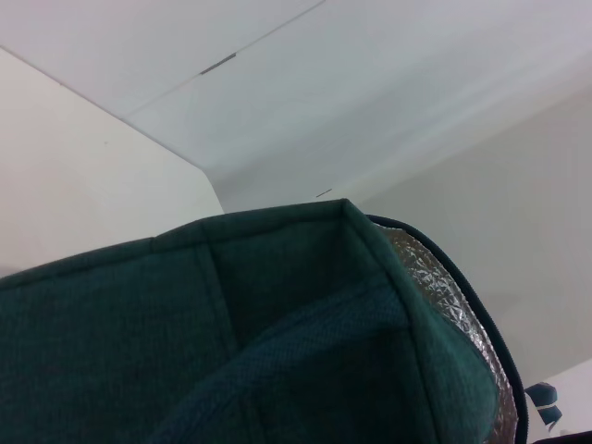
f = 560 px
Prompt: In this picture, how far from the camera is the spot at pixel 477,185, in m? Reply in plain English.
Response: Seen from the camera, the spot at pixel 477,185 lies at a depth of 1.374 meters.

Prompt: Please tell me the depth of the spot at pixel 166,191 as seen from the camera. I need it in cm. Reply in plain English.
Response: From where the picture was taken, the spot at pixel 166,191 is about 65.5 centimeters away.

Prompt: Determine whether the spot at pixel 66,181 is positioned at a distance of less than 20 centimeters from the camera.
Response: no

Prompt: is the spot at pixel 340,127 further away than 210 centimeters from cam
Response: no

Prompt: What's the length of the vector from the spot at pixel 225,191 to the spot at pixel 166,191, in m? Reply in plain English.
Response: The straight-line distance between the spot at pixel 225,191 and the spot at pixel 166,191 is 0.319 meters.

